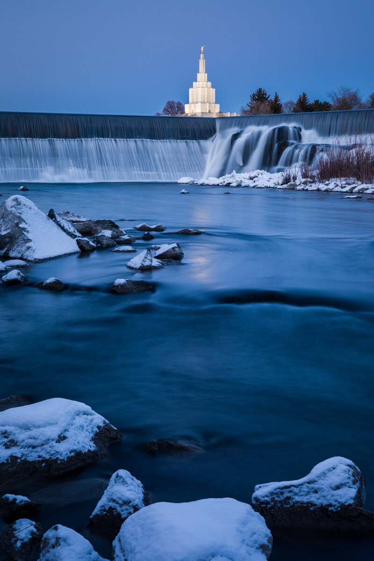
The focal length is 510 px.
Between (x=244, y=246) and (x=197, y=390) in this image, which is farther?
(x=244, y=246)

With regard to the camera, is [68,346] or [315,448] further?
[68,346]

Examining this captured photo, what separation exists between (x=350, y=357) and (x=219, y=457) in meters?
1.42

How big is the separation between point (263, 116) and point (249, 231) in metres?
19.3

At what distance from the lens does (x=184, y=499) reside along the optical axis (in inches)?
68.0

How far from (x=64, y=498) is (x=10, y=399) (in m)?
0.85

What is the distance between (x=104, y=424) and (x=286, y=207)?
1116 cm

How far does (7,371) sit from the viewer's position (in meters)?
2.88

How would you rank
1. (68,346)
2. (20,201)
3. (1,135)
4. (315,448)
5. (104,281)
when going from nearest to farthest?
1. (315,448)
2. (68,346)
3. (104,281)
4. (20,201)
5. (1,135)

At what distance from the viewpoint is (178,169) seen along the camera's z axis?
26.8 metres

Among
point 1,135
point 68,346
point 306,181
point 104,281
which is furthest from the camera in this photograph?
point 1,135

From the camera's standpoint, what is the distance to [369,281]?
503 centimetres

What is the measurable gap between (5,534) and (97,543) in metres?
0.27

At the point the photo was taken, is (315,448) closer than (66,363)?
Yes

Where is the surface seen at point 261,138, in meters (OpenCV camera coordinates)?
(3.60, -6.89, 24.64)

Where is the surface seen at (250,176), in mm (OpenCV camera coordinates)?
(2795, -4590, 22406)

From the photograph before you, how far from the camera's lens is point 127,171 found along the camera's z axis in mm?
25578

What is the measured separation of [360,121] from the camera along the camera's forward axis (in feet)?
74.8

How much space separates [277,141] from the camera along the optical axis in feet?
77.9

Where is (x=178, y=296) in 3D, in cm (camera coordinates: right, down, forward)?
(-8, 14, 446)

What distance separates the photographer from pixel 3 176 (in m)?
23.3

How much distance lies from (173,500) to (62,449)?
1.50ft

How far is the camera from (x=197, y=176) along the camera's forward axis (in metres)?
26.8
